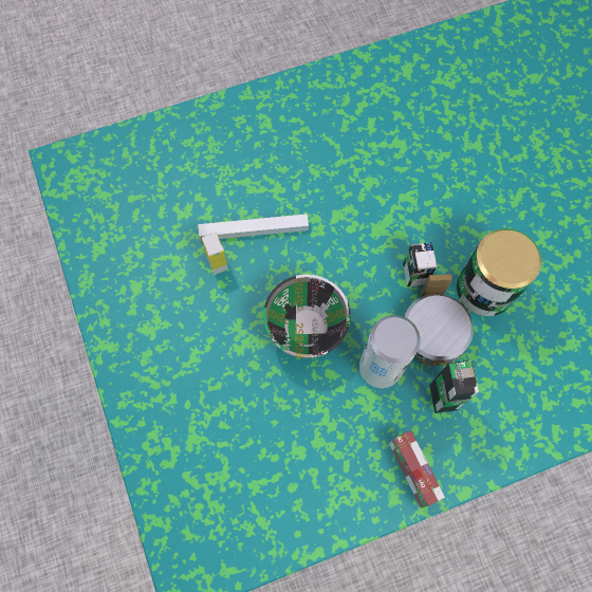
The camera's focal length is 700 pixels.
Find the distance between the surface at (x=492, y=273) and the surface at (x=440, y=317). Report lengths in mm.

92mm

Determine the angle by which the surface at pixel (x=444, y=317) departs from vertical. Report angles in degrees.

90°

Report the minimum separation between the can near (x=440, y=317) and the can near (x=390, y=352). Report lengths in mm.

12mm

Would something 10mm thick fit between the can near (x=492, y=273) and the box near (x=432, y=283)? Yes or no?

yes

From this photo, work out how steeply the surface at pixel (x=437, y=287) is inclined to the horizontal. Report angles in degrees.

90°

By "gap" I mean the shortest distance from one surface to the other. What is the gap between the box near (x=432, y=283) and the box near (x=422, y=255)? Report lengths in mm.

8mm

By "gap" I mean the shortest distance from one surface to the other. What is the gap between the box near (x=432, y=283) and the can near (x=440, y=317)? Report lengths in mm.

7mm

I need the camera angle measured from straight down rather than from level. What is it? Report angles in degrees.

20°

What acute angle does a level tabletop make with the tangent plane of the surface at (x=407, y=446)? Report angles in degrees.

1°

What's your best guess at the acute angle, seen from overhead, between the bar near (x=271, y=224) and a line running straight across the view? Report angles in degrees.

6°

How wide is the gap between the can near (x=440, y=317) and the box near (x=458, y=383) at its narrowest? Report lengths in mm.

21mm

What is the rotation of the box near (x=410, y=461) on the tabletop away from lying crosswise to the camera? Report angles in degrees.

66°

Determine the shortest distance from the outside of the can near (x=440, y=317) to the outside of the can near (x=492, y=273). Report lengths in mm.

12mm

